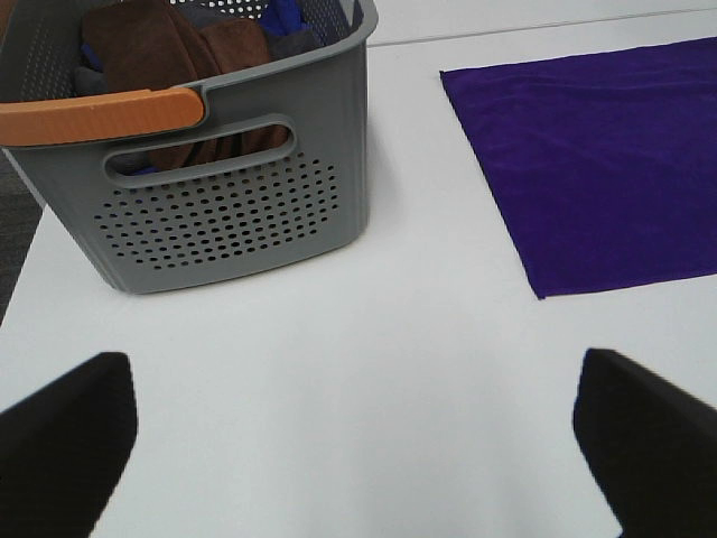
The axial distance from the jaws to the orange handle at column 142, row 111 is 22 cm.
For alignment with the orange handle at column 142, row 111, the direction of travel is left.
